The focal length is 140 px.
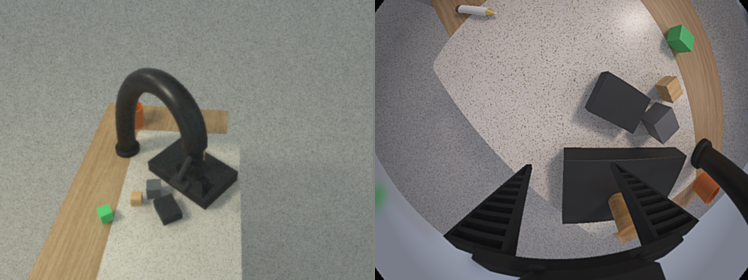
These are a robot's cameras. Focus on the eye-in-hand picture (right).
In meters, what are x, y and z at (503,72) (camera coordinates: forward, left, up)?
(0.191, 0.091, 0.106)

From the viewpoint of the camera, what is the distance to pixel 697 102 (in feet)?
0.675

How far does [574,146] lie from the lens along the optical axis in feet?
0.797

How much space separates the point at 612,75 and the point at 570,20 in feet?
0.365

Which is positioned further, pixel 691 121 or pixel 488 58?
pixel 691 121

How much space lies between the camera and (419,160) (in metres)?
1.199

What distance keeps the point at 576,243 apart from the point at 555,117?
2.355 metres

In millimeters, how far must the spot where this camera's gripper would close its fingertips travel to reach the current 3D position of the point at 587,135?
138

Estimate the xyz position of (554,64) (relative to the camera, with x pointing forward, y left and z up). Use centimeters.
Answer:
(19.0, 1.0, 11.2)

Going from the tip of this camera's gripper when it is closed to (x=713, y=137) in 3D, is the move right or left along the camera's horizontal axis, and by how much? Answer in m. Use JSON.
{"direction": "right", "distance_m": 0.453}

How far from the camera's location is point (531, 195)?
1355 millimetres

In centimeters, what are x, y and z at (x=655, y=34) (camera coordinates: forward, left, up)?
(15.9, -16.8, 18.8)

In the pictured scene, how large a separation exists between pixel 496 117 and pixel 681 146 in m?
0.402

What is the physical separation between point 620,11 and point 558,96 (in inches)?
7.43

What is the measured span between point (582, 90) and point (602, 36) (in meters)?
0.095

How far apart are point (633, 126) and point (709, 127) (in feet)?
0.991

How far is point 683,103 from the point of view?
0.684ft

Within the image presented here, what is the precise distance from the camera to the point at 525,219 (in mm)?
1532

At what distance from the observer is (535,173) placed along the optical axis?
265mm

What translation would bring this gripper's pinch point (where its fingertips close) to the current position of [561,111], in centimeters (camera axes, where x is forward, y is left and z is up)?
(11.4, 0.9, 6.4)

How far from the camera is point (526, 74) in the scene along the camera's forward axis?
0.636 feet

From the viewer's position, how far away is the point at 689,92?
0.198 metres
